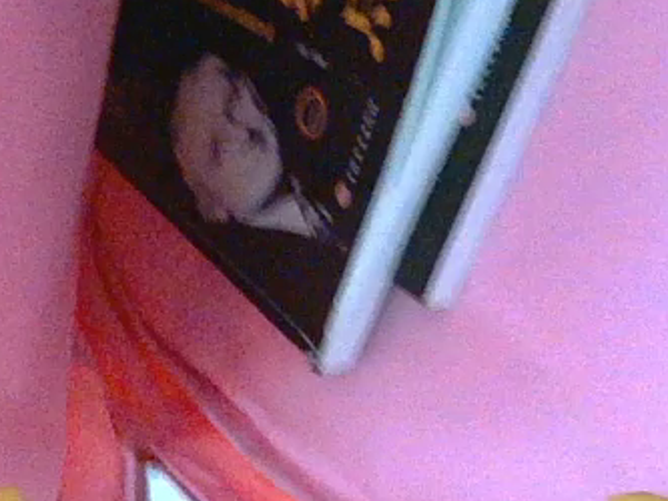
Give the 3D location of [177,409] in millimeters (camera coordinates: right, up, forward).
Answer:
(-63, -64, 312)

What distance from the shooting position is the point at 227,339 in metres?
0.301

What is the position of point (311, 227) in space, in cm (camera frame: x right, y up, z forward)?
(-0.7, 0.7, 24.8)

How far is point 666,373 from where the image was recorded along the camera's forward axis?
0.665ft

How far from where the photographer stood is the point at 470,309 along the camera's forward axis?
0.237 m

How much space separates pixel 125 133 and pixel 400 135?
6.18 inches

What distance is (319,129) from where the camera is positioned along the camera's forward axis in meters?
0.241

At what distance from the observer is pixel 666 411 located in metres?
0.202

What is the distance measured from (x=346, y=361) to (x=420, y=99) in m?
0.089

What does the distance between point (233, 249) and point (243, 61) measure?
66 millimetres

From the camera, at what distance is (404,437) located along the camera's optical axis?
25.1 cm

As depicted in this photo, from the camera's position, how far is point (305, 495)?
0.885 feet

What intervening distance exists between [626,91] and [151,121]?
18.6 centimetres

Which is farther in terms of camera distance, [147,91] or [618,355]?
[147,91]

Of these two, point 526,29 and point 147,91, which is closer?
point 526,29

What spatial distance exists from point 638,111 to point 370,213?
77 mm

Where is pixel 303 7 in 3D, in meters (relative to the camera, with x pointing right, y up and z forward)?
(-0.009, 0.075, 0.241)

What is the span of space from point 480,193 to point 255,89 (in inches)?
3.39

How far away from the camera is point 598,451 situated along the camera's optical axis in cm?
21.4

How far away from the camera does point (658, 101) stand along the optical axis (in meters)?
0.201
